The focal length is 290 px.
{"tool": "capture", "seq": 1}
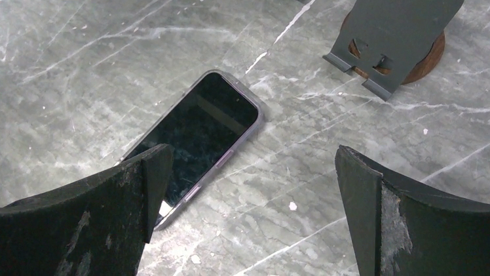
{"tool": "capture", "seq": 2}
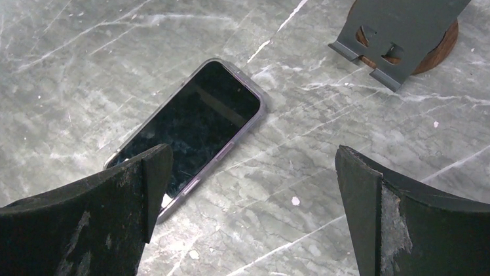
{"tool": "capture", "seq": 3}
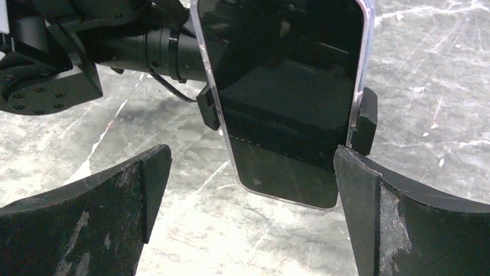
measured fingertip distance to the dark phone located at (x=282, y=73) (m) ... 0.044
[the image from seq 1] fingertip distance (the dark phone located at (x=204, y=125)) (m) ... 0.125
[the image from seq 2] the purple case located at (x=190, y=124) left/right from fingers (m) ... left 0.059
